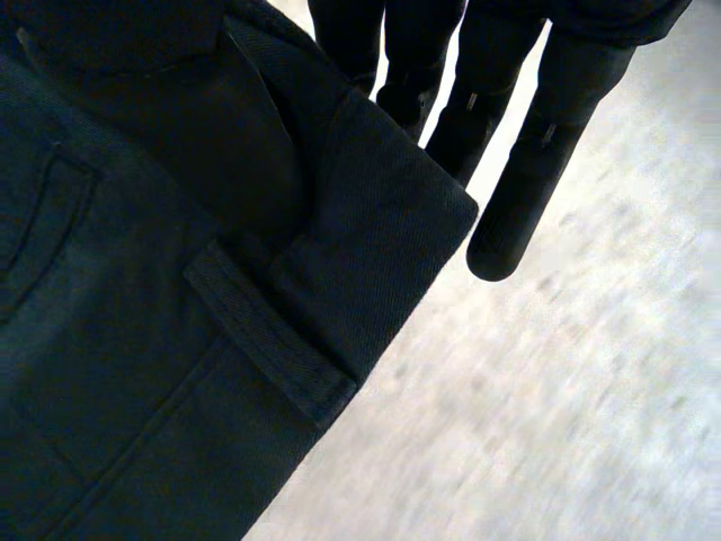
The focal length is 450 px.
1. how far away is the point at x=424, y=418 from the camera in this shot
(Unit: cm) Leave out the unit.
56.1
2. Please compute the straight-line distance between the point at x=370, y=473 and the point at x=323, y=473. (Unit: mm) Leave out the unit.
55
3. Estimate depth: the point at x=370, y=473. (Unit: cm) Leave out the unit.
52.7
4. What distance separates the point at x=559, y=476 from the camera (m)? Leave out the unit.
0.562
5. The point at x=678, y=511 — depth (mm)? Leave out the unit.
570
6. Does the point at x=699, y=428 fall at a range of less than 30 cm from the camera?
No.
